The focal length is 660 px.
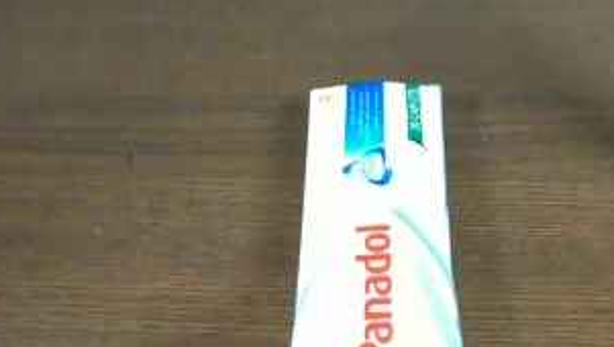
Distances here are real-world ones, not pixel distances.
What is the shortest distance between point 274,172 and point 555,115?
121mm

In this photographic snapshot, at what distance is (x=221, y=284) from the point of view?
24.9 centimetres

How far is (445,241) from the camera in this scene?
0.21 meters

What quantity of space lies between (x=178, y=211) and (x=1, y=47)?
5.79 inches

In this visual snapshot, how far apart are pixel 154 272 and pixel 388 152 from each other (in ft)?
0.32

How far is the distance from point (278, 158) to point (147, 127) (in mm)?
62

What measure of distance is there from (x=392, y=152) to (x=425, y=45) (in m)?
0.09

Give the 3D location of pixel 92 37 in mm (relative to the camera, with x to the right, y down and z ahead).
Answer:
(-102, -67, 348)

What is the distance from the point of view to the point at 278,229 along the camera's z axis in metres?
0.26

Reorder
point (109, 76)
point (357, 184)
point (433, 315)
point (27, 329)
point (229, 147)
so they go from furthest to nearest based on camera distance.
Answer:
point (109, 76) > point (229, 147) > point (27, 329) > point (357, 184) > point (433, 315)

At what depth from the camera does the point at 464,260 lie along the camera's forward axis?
23.6cm

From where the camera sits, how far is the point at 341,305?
0.20 meters

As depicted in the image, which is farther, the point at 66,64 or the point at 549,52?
the point at 66,64

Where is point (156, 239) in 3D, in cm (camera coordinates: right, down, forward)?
(-5.5, 2.5, 26.6)

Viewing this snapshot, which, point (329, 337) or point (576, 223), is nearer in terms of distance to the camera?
point (329, 337)

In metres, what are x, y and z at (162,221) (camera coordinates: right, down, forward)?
(-0.054, 0.018, 0.270)

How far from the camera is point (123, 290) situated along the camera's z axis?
0.25 meters

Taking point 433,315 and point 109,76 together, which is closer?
point 433,315

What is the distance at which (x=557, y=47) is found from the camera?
0.969 ft

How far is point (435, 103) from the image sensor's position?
0.821 feet

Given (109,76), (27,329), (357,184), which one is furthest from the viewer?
(109,76)

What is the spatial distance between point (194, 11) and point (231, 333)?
18.1 centimetres

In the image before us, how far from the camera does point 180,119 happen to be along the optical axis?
0.997 feet
